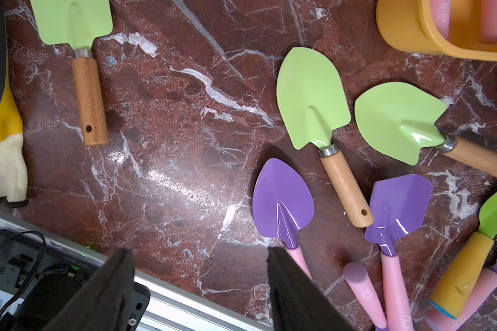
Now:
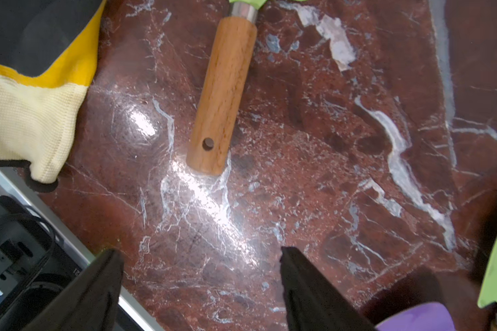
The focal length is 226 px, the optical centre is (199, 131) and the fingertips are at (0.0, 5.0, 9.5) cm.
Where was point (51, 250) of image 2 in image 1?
[42, 249]
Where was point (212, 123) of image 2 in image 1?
[86, 116]
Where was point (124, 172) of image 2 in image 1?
[67, 175]
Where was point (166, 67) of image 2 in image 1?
[61, 100]
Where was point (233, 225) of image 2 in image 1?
[146, 175]
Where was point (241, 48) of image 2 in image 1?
[85, 72]
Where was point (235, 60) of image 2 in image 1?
[84, 80]
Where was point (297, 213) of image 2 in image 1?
[178, 148]
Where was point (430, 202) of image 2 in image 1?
[244, 103]
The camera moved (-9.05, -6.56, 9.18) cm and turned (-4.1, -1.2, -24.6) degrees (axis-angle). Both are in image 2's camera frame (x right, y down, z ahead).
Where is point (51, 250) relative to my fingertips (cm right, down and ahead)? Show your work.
Same point in image 1: (42, 249)
Lens distortion: small
With the camera's turn undone = (42, 249) rotated by (4.1, 1.2, 24.6) degrees = (22, 157)
Shift in y = 157 - 250 = -93 px
Pixels from centre = 157 - 131 = 26 px
Depth = (focal length * move down - pixels from centre * move ahead) / shift = (226 * (-6.56) - 26 * 9.18) / (-93) = (-1482.56 - 238.68) / (-93) = -1721.24 / (-93) = 18.5 cm
Right of the camera ≈ -12.1 cm
Down from the camera ≈ 9.2 cm
From the fingertips = (right, down, depth) - fingertips = (-12.1, 9.2, 18.5) - (0.0, 5.0, 9.5) = (-12.1, 4.2, 9.0) cm
Is that point where the fingertips would close? no
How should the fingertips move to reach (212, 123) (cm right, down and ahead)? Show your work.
Same point in image 1: (86, 116)
Lens distortion: small
With the camera's turn undone = (86, 116) rotated by (4.1, 1.2, 24.6) degrees = (110, 55)
Shift in x = 110 - 212 = -102 px
Pixels from centre = 110 - 199 = -89 px
Depth = (focal length * move right - pixels from centre * move ahead) / shift = (226 * (-9.05) - (-89) * 9.18) / (-102) = (-2045.3 - (-817.02)) / (-102) = -1228.28 / (-102) = 12.0 cm
Right of the camera = (x - centre x) * depth / focal length = (212 - 199) * 12.0 / 226 = 0.7 cm
Down from the camera = (y - centre y) * depth / focal length = (123 - 131) * 12.0 / 226 = -0.4 cm
From the fingertips = (right, down, depth) - fingertips = (0.7, -0.4, 12.0) - (0.0, 5.0, 9.5) = (0.7, -5.4, 2.5) cm
Is that point where the fingertips would close? no
